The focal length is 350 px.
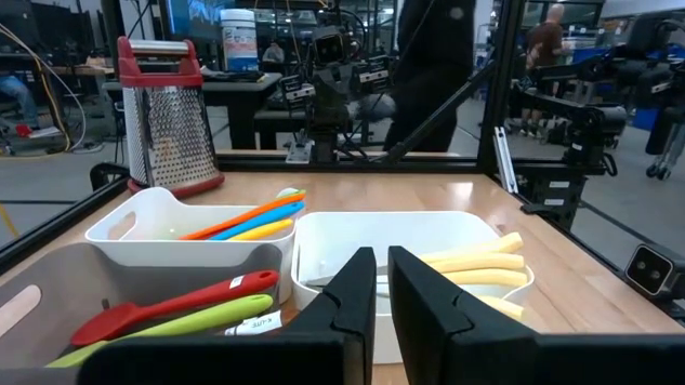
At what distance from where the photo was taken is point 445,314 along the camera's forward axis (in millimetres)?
64

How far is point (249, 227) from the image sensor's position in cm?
36.3

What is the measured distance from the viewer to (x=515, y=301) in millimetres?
267

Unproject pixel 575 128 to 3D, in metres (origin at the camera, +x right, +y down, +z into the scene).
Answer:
(0.542, -0.150, 0.806)

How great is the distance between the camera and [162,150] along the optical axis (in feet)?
1.946

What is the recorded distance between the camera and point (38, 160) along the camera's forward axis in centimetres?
371.0

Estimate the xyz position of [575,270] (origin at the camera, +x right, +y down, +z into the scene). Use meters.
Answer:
(0.287, 0.097, 0.424)

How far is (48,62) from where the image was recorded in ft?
12.333

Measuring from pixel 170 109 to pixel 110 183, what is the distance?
0.598ft

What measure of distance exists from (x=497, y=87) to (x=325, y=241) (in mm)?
547

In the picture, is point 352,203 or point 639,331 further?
point 352,203

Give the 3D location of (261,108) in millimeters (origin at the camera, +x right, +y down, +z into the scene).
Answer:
(-259, -268, 1127)

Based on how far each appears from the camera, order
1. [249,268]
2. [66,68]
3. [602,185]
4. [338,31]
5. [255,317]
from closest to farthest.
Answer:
[255,317], [249,268], [338,31], [602,185], [66,68]

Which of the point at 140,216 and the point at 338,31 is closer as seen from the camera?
the point at 140,216

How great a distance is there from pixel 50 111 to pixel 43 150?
1.921ft

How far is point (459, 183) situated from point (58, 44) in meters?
4.852

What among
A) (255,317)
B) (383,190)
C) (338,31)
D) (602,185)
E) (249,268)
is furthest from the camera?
(602,185)

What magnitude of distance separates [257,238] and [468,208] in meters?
0.400

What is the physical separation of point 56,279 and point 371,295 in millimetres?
331

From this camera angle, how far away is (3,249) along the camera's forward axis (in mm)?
419

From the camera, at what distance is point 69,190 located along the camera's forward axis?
3008 millimetres

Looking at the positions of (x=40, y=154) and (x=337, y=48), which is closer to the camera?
(x=337, y=48)

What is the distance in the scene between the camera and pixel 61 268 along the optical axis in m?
0.294
